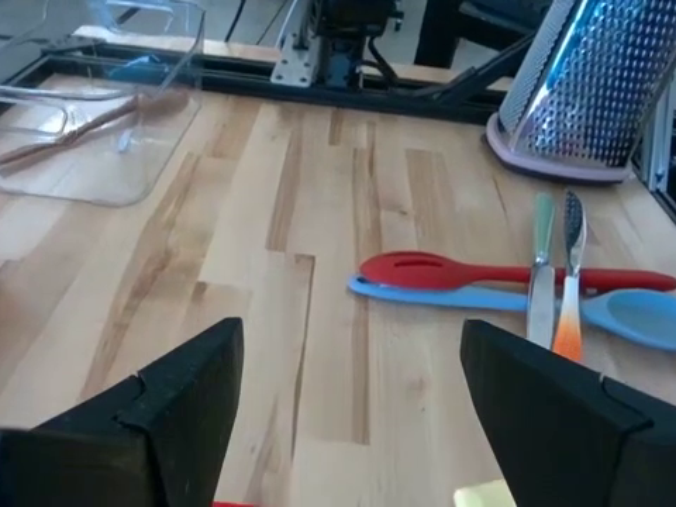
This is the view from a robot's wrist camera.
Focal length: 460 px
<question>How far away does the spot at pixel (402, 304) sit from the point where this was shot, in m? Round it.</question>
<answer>0.35 metres</answer>
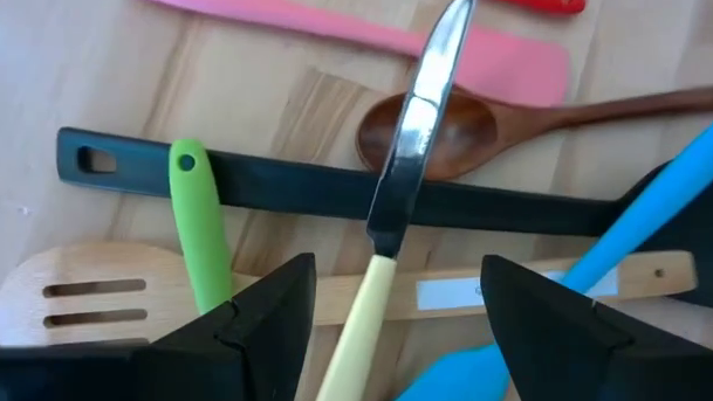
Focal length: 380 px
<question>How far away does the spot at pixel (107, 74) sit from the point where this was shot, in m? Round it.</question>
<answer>0.17 metres</answer>
